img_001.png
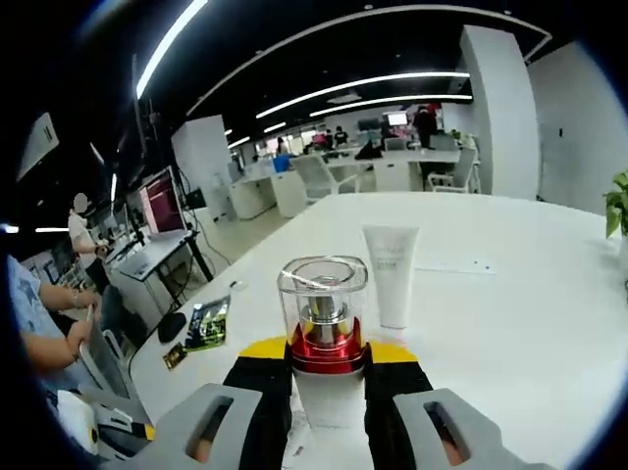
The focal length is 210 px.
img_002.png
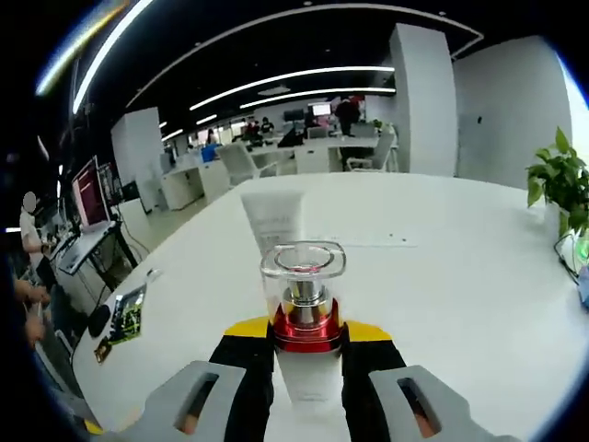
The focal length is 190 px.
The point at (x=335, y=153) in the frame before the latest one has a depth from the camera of ten feet.
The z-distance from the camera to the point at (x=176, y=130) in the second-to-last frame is ten feet.
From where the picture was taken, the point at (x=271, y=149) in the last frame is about eight feet away.
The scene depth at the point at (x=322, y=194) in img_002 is two feet.
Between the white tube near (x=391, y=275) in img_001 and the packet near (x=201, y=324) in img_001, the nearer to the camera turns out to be the white tube.
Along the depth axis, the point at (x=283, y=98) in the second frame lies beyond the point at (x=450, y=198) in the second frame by twelve feet.
